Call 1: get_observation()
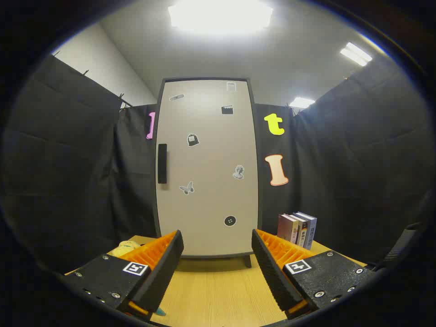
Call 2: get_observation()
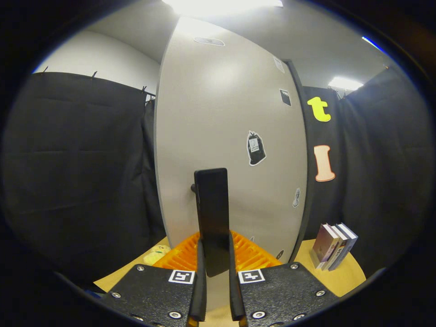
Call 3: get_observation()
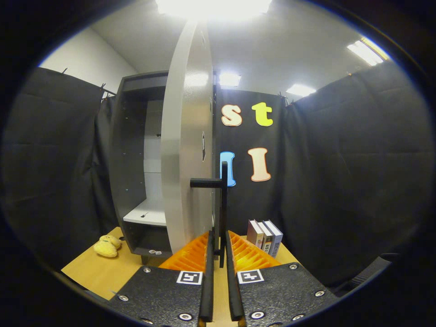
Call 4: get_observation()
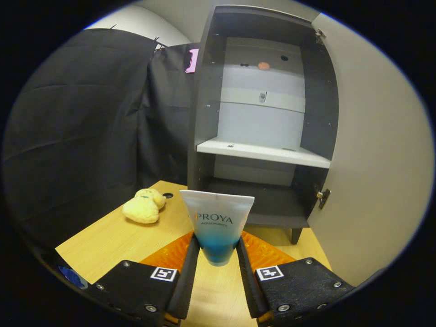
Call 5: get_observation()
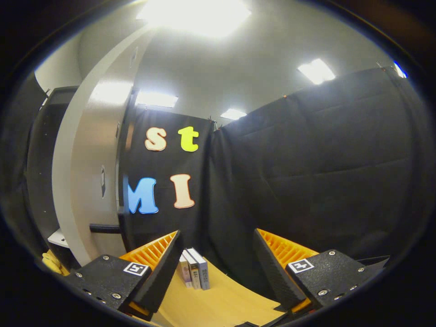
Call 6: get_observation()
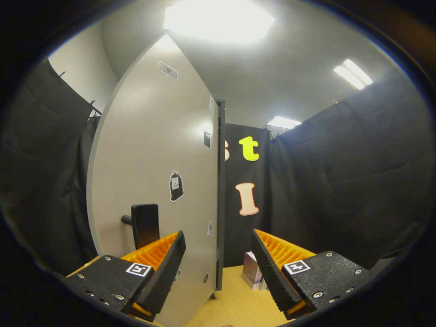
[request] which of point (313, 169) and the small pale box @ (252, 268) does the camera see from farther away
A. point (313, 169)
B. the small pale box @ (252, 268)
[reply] A.
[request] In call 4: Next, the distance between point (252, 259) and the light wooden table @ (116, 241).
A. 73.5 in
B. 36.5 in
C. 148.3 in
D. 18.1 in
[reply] D.
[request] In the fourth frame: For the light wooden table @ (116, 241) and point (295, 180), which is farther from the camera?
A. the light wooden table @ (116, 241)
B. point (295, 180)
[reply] B.
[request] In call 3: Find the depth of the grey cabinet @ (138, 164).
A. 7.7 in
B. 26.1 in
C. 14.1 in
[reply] B.
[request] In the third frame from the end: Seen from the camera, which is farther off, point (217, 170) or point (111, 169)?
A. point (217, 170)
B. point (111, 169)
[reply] B.
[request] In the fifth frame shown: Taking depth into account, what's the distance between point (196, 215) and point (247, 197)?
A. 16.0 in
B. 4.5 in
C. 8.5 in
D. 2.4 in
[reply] A.
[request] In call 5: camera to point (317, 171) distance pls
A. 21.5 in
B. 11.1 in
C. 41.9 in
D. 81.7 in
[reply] A.
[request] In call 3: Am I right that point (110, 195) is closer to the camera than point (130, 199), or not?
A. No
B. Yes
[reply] A.
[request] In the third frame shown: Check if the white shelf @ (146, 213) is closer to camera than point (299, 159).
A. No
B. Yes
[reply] B.
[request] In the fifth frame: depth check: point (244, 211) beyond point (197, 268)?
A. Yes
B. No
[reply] A.
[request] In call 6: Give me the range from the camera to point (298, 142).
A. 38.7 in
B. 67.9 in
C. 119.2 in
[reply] A.
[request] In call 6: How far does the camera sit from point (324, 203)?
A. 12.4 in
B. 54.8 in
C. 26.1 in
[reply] C.
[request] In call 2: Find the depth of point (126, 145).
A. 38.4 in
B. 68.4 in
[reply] A.
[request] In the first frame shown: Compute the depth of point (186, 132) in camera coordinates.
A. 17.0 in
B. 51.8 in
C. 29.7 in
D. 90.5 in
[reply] A.
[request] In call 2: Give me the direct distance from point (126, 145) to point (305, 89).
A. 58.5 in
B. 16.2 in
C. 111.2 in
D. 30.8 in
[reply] A.
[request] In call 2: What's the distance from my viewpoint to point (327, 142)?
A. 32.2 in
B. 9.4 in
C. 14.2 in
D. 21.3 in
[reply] A.
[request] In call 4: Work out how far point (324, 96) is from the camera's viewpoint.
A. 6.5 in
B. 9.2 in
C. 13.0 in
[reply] C.
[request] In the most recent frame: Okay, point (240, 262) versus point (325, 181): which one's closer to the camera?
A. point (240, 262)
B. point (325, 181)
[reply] B.
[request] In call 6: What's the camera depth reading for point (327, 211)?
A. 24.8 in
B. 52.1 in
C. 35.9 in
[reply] A.
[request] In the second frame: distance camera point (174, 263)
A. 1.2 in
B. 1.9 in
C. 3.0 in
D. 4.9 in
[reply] C.
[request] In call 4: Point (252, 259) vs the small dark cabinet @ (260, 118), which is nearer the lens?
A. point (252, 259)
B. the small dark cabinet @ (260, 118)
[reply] A.
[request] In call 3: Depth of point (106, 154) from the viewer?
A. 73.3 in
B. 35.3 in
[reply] B.
